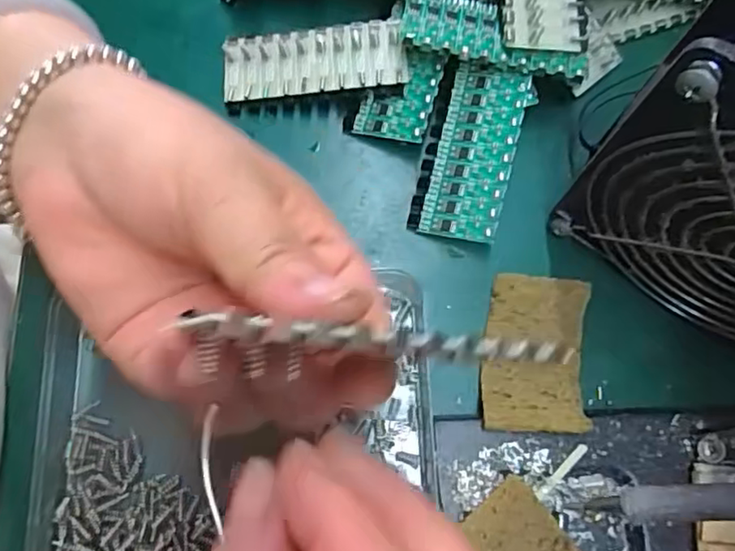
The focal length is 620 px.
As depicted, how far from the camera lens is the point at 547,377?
0.775 feet

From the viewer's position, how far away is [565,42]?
0.820 ft

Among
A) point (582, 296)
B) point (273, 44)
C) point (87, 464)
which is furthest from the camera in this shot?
point (273, 44)

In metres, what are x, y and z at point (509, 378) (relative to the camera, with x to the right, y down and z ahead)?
(0.054, 0.039, 0.237)

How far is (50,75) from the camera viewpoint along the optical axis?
0.175m

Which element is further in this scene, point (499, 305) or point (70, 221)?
point (499, 305)

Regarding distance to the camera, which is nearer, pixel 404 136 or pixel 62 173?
pixel 62 173

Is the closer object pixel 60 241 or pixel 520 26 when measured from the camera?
pixel 60 241

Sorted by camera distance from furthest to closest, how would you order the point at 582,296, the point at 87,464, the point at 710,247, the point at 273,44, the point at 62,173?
the point at 273,44 → the point at 582,296 → the point at 87,464 → the point at 710,247 → the point at 62,173

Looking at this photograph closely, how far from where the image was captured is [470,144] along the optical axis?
256mm

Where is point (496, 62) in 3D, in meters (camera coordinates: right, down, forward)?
(0.052, -0.086, 0.252)

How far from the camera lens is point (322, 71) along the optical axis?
26.9cm

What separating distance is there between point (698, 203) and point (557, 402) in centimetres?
8.6

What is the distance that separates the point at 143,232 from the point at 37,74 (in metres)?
0.058

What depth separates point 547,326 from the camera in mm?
245

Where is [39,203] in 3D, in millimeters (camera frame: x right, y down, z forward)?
(-90, -20, 170)

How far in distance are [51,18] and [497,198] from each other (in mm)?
168

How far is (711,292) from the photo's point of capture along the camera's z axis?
222 millimetres

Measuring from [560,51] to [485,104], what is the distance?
0.118 ft

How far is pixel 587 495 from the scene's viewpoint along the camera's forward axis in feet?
0.732

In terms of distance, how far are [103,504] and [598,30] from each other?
0.276 meters

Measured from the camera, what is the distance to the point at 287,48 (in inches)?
10.66

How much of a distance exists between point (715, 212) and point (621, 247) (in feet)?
0.160
